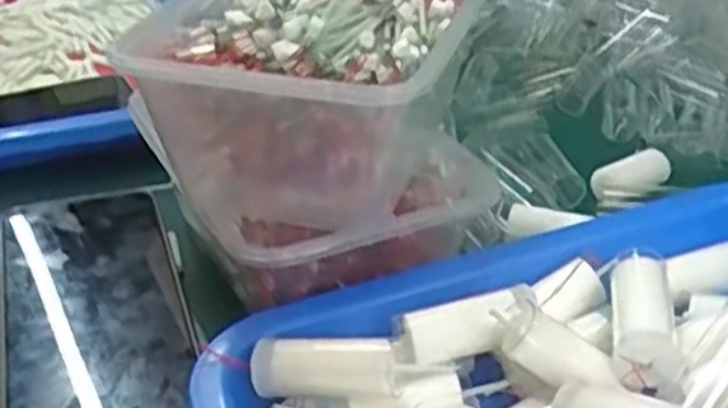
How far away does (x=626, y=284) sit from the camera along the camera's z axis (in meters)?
0.322

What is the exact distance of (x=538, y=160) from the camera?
0.507m

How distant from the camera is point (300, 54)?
1.097 feet

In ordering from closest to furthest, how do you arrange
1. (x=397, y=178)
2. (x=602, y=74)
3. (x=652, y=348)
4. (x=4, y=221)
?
(x=652, y=348), (x=397, y=178), (x=4, y=221), (x=602, y=74)

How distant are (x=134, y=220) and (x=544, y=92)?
271 mm

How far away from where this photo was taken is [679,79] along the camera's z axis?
57.7 centimetres

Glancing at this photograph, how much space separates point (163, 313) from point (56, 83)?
0.983 ft

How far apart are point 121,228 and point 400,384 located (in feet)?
0.588

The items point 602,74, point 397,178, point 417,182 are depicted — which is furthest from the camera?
point 602,74

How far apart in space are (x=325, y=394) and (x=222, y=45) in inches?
5.55

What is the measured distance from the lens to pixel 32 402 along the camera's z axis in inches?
13.01

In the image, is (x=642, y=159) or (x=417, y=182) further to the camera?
(x=642, y=159)

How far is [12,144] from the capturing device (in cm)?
48.2

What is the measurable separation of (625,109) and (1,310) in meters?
0.376

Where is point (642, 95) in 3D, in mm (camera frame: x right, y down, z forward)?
(174, -68, 565)

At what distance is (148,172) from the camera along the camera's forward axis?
1.644ft

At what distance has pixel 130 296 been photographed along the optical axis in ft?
1.266

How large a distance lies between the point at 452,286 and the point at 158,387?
0.392ft

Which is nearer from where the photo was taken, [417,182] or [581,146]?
[417,182]

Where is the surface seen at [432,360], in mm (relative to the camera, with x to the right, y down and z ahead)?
(24, 55, 318)

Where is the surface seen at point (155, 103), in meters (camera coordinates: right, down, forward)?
(-0.077, -0.037, 0.330)

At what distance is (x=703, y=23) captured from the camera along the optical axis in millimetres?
606

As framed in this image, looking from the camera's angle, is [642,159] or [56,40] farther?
[56,40]
